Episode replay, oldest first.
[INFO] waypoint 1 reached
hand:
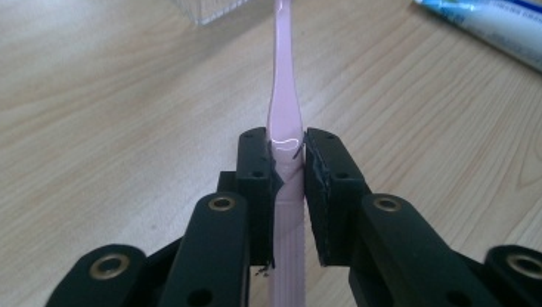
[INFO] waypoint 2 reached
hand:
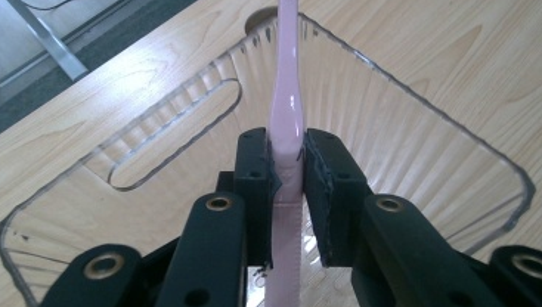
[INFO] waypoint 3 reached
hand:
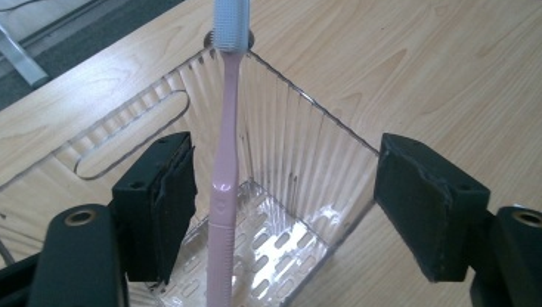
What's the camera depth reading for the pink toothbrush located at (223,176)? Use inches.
5.4 inches
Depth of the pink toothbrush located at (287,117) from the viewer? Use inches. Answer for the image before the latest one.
4.1 inches
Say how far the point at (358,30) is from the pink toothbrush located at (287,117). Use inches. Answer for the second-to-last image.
7.7 inches
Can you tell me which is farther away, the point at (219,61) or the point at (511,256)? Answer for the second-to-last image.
The point at (219,61)
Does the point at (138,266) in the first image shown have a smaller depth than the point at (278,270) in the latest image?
Yes
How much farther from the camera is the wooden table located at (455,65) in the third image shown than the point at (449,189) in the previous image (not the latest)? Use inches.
3.7 inches
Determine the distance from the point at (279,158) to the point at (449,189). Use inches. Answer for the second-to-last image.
5.4 inches
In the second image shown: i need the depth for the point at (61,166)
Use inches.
9.2 inches
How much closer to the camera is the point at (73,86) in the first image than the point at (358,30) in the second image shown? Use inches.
3.2 inches
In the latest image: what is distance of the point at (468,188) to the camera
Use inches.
2.9 inches
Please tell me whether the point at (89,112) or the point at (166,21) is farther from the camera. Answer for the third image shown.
The point at (166,21)
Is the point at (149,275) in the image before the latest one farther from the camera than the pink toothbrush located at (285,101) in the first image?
No
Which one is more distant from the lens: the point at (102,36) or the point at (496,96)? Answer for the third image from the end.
The point at (496,96)
